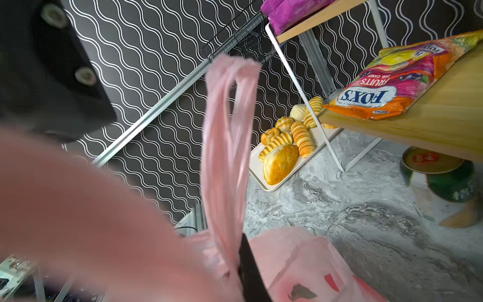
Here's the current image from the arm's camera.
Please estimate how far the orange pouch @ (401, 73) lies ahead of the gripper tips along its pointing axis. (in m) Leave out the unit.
0.199
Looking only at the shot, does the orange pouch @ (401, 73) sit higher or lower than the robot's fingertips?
higher
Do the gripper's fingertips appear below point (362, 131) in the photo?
yes
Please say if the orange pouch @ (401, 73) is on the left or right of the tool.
right
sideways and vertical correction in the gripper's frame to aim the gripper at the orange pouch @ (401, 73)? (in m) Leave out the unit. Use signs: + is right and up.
0.249, 0.066
